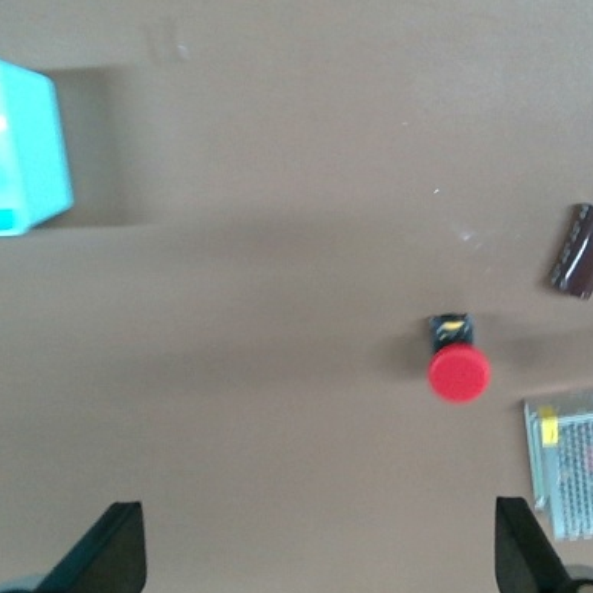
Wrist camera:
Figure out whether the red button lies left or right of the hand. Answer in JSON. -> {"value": "right"}
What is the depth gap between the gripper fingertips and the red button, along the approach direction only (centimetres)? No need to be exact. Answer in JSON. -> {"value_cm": 21}
